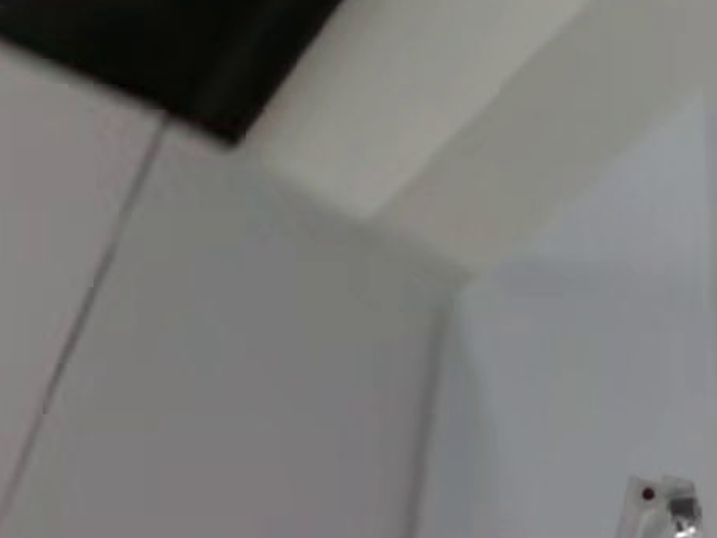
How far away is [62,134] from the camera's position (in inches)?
27.32

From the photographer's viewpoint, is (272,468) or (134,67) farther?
(134,67)

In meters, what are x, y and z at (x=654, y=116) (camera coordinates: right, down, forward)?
(0.208, -0.107, 0.672)

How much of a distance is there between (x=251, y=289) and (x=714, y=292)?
0.346m

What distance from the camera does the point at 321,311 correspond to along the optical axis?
760 millimetres

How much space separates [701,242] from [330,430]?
315 mm

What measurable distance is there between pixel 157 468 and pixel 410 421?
0.209m

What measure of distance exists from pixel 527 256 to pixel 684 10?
21.0cm

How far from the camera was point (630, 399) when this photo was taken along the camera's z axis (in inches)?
21.66

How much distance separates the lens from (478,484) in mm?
664

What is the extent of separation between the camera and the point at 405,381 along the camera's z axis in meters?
0.778

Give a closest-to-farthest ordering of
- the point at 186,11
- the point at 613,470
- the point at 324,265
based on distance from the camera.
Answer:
the point at 613,470, the point at 324,265, the point at 186,11

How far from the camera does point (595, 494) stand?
54.7 cm

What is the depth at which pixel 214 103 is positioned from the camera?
1519 millimetres

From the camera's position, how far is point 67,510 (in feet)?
2.087

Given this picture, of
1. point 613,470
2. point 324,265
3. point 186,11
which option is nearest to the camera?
point 613,470

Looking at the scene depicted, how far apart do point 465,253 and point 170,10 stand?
0.806 metres

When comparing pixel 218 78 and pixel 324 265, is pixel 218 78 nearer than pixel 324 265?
No

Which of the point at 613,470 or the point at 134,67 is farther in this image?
the point at 134,67

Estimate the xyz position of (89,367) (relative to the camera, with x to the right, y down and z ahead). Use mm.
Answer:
(-181, 67, 660)

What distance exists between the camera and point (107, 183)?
70.0 cm

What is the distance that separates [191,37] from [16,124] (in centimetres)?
81.9

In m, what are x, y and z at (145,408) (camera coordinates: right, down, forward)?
(-0.146, 0.096, 0.669)
